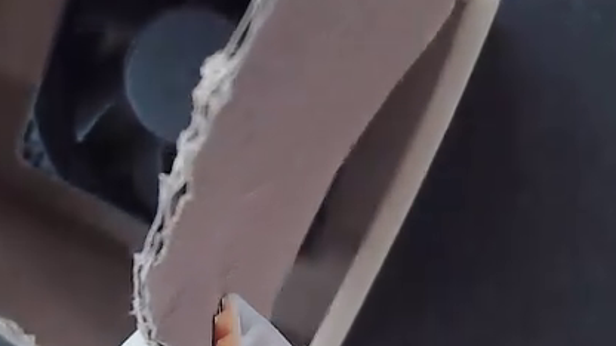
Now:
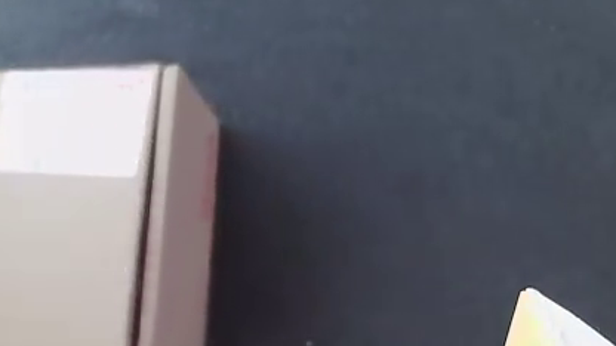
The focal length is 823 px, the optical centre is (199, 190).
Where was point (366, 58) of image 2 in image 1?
out of view
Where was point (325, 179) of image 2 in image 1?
out of view
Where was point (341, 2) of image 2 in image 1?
out of view
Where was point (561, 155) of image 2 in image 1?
out of view
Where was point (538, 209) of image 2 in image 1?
out of view
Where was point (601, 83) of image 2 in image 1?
out of view
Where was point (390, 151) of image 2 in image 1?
out of view
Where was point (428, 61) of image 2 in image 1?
out of view
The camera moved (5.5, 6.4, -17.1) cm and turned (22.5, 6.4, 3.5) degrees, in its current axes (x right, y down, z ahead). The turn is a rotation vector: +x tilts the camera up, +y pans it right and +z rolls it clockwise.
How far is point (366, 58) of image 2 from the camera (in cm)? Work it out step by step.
In image 1: out of view, so can't triangulate
Depth by eye ≈ 41.1 cm
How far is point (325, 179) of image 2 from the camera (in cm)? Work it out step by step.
In image 1: out of view, so can't triangulate
Depth by eye ≈ 40.1 cm
